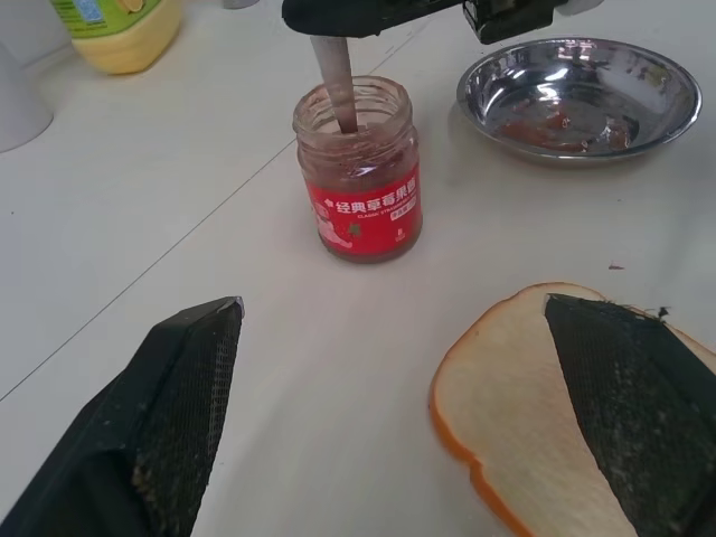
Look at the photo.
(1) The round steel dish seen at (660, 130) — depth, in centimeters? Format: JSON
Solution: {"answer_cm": 26.9}
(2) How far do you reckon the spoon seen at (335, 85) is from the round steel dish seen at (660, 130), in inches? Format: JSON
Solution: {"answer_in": 8.2}
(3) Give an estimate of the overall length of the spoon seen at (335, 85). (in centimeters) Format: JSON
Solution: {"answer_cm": 4.2}
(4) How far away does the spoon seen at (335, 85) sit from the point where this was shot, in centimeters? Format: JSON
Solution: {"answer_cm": 19.7}
